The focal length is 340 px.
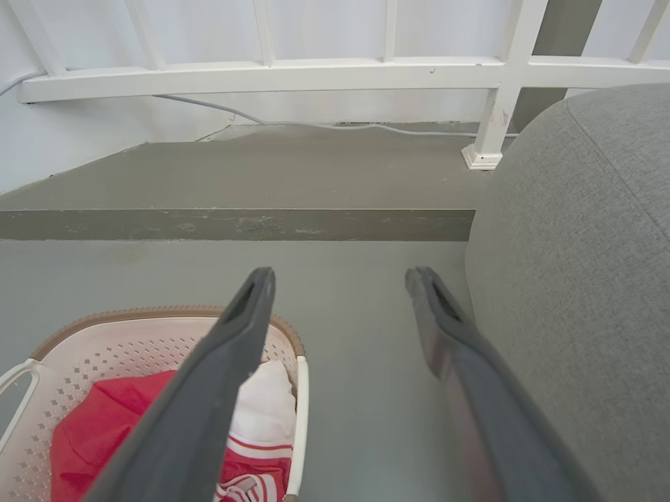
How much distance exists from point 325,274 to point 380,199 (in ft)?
0.535

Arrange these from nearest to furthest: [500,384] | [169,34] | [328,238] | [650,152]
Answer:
[500,384] < [650,152] < [328,238] < [169,34]

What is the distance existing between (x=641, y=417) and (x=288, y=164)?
2.081 ft

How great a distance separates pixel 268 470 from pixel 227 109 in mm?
756

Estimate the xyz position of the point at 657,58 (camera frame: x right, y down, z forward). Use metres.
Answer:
(0.540, -0.323, 0.545)

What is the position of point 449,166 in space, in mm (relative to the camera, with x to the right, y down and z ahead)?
(222, -164, 659)

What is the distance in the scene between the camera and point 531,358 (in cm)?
25.3

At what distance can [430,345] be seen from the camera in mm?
88

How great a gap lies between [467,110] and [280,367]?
0.710 m

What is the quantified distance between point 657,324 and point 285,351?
1.024ft

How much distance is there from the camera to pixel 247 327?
8.2 centimetres

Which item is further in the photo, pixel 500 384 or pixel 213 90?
pixel 213 90

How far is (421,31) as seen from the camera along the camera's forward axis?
726mm

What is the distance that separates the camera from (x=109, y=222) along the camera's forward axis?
0.625m

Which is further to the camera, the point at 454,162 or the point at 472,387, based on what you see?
the point at 454,162

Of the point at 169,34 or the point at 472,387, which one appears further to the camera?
the point at 169,34

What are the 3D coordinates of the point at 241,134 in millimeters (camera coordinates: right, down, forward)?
(-217, -276, 795)

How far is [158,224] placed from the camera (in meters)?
0.622

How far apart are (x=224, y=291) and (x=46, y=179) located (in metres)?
0.492

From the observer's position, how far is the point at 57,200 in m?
0.631

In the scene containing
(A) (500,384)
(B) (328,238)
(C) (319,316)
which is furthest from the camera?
(B) (328,238)

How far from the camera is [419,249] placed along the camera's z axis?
0.601 m

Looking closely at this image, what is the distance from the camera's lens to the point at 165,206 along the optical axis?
60.6 centimetres
